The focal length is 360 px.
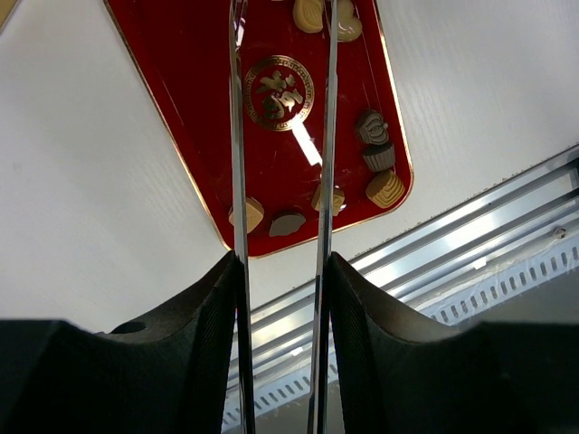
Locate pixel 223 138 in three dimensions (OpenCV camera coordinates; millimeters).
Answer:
(-53, -63, 280)

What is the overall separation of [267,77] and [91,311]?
0.270m

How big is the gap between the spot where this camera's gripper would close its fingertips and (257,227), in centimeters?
16.1

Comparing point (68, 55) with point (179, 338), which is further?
point (68, 55)

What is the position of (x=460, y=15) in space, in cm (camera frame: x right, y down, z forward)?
(12.6, -15.1, 26.1)

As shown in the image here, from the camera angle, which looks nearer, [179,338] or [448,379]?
[448,379]

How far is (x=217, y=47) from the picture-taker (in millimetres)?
254

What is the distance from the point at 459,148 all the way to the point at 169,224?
10.15 inches

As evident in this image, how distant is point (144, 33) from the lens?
0.802 feet

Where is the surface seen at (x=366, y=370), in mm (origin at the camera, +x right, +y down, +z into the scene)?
(15, 29, 69)

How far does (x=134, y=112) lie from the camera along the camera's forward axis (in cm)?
26.9

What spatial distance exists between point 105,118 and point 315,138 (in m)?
0.162

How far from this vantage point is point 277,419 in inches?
16.34

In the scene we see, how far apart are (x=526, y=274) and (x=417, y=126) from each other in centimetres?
20.4

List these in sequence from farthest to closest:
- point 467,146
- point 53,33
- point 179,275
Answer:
point 179,275 → point 467,146 → point 53,33

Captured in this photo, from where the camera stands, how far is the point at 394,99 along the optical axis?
0.261 meters

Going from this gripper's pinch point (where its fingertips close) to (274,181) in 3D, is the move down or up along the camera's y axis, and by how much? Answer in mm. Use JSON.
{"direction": "up", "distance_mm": 50}

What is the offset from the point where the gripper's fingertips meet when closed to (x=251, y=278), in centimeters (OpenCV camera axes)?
(-3.4, 3.9, 18.8)

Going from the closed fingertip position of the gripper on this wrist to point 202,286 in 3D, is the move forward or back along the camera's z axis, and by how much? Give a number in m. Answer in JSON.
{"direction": "back", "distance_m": 0.045}

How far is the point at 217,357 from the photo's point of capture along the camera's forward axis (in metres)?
0.089

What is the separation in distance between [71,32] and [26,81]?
0.166 feet

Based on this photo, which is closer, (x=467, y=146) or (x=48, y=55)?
(x=48, y=55)

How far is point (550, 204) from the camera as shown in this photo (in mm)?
332

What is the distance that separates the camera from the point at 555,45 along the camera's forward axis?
27.5cm

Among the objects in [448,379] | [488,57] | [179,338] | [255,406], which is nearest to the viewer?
[448,379]

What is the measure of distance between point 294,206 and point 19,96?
223mm

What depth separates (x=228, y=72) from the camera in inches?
10.27
